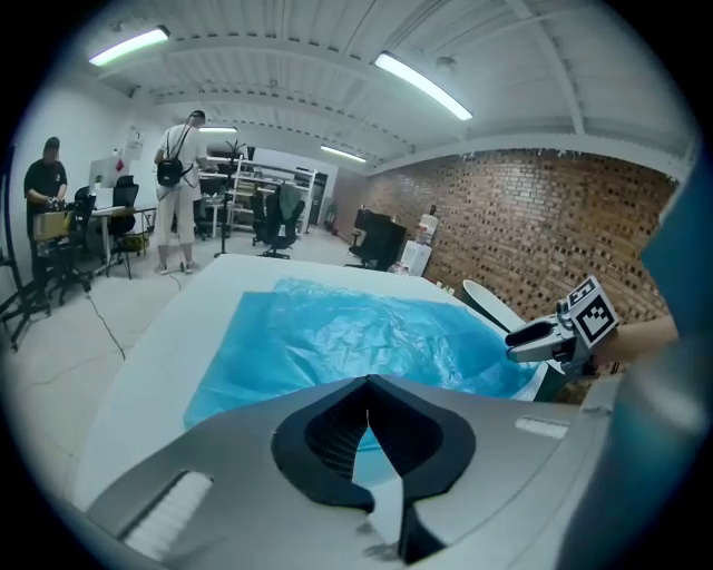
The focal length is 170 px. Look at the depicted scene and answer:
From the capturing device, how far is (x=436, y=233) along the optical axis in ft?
7.933

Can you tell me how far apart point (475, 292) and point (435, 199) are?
1725 mm

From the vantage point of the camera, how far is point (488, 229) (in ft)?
5.498

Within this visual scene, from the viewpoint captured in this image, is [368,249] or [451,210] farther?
[368,249]

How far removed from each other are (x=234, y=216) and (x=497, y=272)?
5.526 metres

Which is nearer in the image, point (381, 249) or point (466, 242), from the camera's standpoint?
point (466, 242)

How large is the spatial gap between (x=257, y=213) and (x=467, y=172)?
137.99 inches

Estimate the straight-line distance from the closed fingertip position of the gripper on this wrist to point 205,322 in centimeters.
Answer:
24.0

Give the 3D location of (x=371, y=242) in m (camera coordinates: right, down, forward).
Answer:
(0.178, -0.814, 2.916)

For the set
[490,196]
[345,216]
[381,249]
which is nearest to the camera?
[490,196]

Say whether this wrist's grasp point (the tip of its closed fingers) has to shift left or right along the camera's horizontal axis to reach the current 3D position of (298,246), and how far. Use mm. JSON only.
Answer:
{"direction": "left", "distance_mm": 1442}

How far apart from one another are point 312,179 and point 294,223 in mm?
2589

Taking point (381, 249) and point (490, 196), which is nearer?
point (490, 196)

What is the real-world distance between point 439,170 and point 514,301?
2.316m

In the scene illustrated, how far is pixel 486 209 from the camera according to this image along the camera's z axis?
1.683 metres

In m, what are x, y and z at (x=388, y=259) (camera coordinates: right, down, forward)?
(0.497, -0.523, 3.082)

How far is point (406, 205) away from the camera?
3.105 m

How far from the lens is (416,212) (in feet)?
9.328

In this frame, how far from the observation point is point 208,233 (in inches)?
113.10

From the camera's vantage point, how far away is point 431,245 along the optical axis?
2501mm

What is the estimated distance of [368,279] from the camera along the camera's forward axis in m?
0.531

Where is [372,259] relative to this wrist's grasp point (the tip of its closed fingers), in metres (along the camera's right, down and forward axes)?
(0.183, -0.535, 2.739)

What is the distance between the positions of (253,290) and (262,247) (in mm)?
3223

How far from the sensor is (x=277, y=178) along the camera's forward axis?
152.87 inches

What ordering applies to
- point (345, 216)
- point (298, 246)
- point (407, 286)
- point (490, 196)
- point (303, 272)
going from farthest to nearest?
point (345, 216) → point (298, 246) → point (490, 196) → point (407, 286) → point (303, 272)

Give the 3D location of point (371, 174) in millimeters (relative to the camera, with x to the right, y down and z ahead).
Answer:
(306, -3480, 4570)
